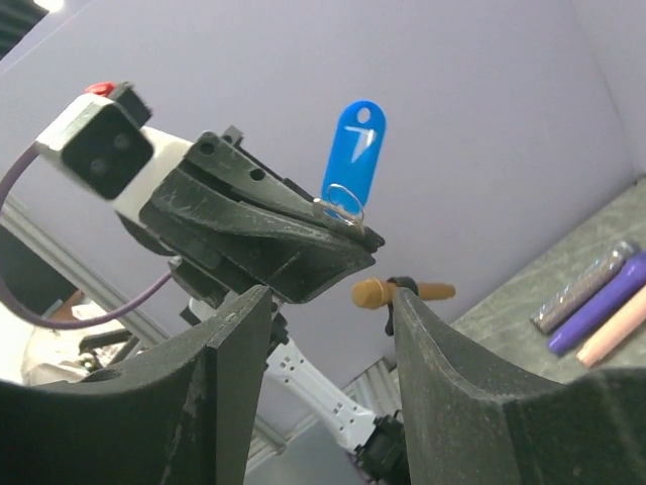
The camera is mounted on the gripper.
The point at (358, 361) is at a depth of 39.3 inches.
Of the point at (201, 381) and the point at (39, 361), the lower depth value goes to the point at (201, 381).
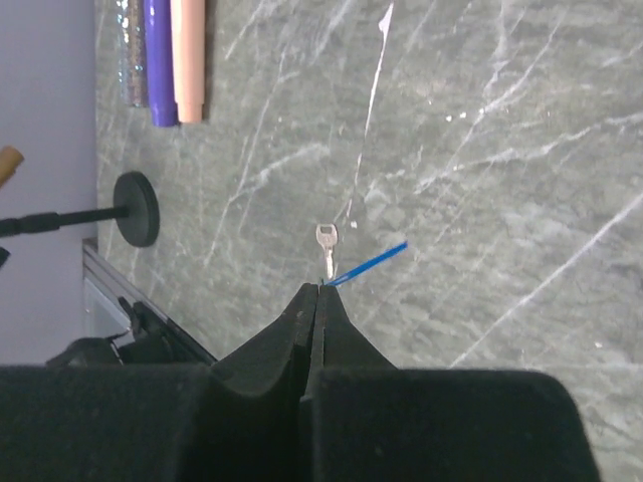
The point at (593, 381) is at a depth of 10.8 inches.
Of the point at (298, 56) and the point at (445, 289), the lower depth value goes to the point at (445, 289).
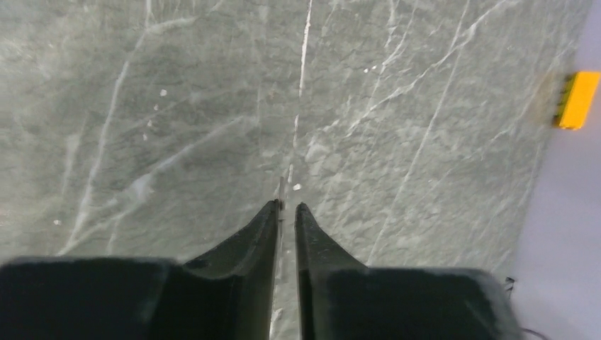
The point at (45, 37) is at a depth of 5.9 inches.
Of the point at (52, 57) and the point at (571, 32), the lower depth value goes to the point at (52, 57).
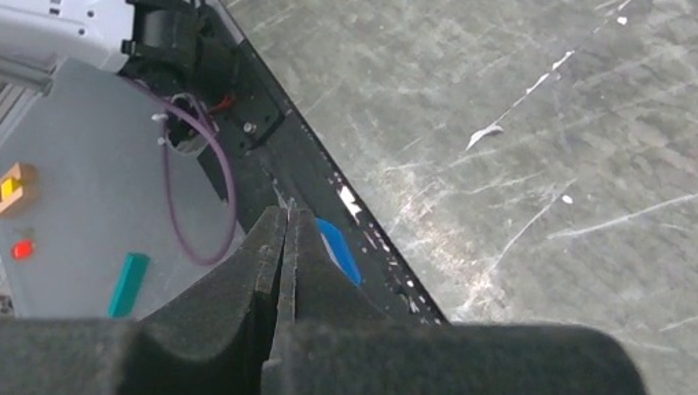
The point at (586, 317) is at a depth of 17.6 inches.
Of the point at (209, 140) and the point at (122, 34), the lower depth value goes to the point at (122, 34).
